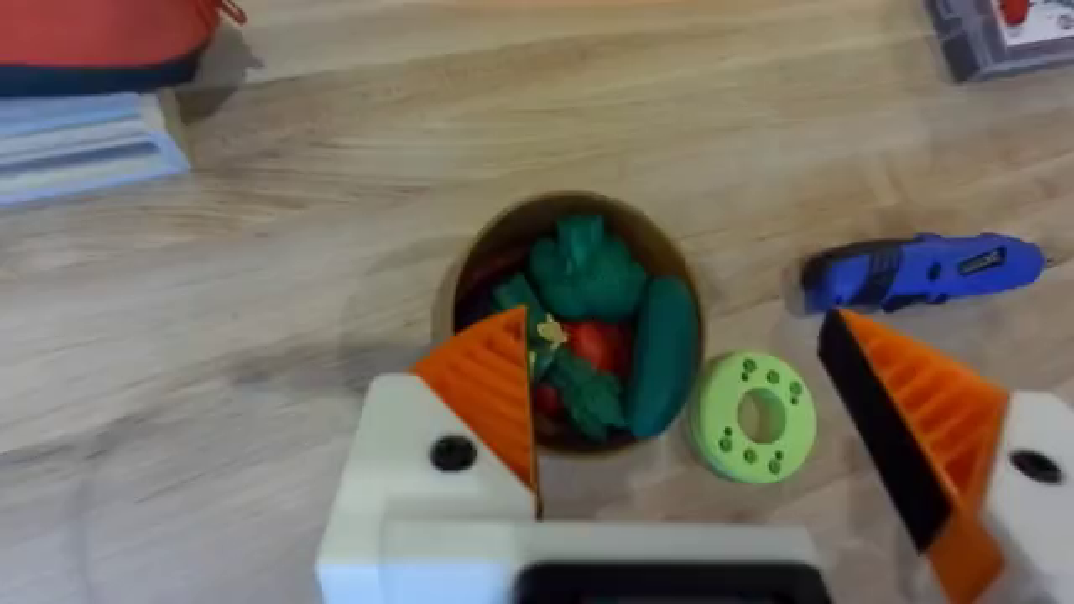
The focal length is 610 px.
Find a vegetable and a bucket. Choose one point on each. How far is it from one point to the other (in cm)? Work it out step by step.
Vegetable: pixel (667, 354), depth ≈ 30.8 cm
Bucket: pixel (579, 252), depth ≈ 31.9 cm
Difference across the image ≈ 6.8 cm
Depth difference = 31.9 - 30.8 = 1.1 cm
Distance = √(difference across the image² + depth difference²) = √(6.8² + 1.1²) = 6.9 cm
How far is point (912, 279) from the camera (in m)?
0.444
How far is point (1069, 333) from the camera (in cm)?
52.4
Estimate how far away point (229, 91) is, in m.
0.380
